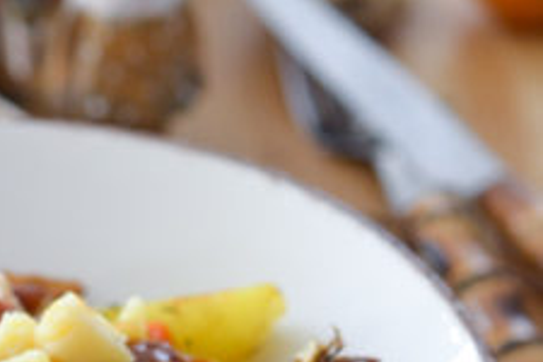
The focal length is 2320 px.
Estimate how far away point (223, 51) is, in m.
0.940
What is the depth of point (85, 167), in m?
0.670
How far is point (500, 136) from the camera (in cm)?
88.2
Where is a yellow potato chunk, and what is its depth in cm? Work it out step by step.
Position in the image: (211, 322)
Edges: (117, 324), (281, 314)
Size in pixels = sqrt((281 - 117)^2 + (324 - 314)^2) = 164 px
Physical size: about 4.3 cm
Depth = focal length * physical size / size in pixels = 2320 * 4.3 / 164 = 60.8 cm
